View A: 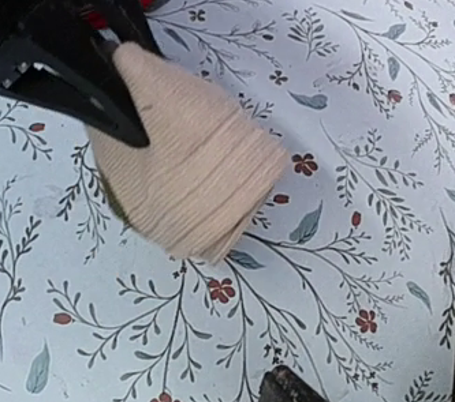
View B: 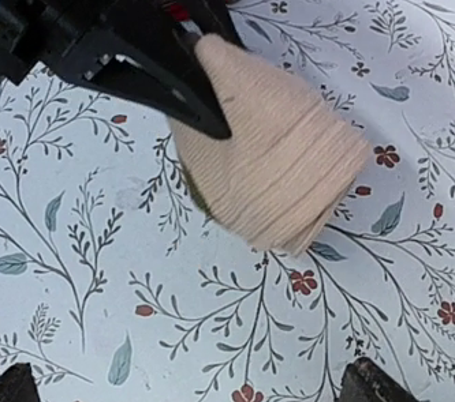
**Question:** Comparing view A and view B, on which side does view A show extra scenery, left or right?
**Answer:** right

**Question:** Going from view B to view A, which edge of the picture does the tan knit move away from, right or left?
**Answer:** right

